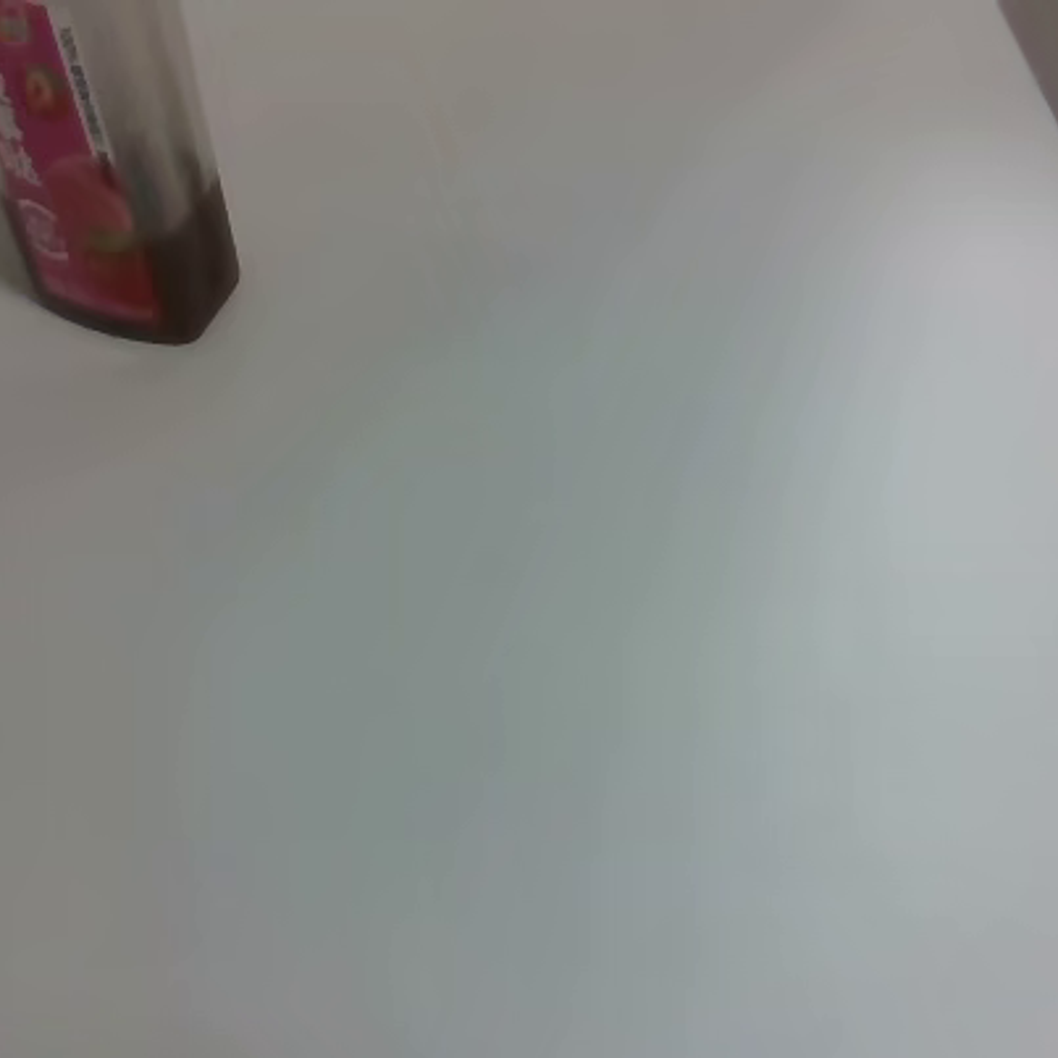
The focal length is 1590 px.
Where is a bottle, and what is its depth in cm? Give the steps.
Pixel: (85, 90)
Edge pixels: (3, 186), (207, 137)
Size in the image = √((207 - 3)² + (186 - 137)²) = 210 px
Physical size ≈ 5.7 cm
Distance = focal length · physical size / size in the image = 1590 · 5.7 / 210 = 43.2 cm
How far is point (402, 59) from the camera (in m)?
0.554
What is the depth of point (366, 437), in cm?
43.5
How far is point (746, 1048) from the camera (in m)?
0.326
